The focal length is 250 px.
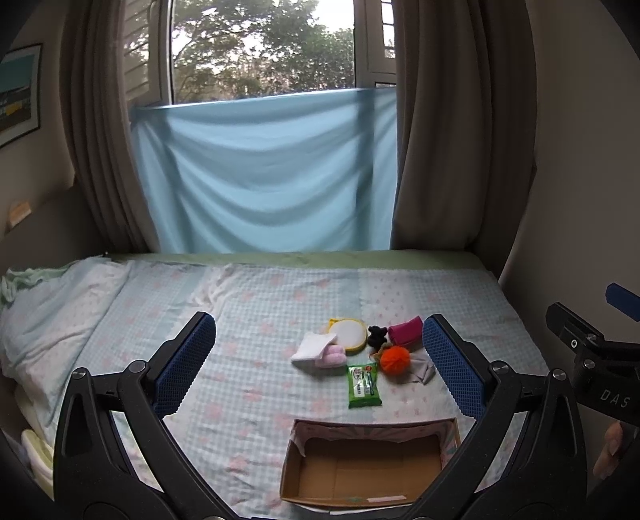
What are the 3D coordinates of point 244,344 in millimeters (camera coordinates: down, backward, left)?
(264, -609, 204)

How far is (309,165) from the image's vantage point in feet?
3.236

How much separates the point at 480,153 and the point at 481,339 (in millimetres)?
603

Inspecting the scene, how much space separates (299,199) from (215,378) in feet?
2.579

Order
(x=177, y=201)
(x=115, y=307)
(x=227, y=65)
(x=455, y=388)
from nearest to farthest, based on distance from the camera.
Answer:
1. (x=455, y=388)
2. (x=115, y=307)
3. (x=227, y=65)
4. (x=177, y=201)

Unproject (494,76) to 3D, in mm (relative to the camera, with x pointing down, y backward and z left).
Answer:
(-597, -546, -616)

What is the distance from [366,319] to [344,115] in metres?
0.750

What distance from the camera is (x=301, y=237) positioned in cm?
116.6

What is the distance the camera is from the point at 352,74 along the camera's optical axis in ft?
2.644

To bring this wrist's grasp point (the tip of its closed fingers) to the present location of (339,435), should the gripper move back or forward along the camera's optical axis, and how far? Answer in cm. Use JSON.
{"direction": "forward", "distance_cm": 24.5}

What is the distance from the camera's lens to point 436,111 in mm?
656

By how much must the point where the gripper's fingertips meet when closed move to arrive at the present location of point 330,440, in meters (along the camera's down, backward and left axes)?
(0.360, -0.257, -0.021)

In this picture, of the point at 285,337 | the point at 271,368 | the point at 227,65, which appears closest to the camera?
the point at 271,368

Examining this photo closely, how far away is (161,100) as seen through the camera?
31.91 inches

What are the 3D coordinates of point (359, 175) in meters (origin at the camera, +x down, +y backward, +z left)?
(-0.299, -1.010, -0.165)

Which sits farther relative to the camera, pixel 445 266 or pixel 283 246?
pixel 283 246

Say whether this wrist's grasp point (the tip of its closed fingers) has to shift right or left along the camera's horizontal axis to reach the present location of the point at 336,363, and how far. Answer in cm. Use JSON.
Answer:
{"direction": "right", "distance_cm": 3.8}

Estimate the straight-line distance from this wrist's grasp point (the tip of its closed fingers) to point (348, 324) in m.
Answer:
0.550

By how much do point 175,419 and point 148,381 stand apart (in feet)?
1.882

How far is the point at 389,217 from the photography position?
3.529 ft

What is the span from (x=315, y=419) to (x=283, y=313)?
334 millimetres

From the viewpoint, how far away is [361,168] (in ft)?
3.263

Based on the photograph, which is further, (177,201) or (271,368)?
(177,201)

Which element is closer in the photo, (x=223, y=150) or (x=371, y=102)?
(x=371, y=102)

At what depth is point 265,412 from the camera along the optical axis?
45.0cm

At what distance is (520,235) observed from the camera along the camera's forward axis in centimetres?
77.6

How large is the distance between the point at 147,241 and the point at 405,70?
1298 mm
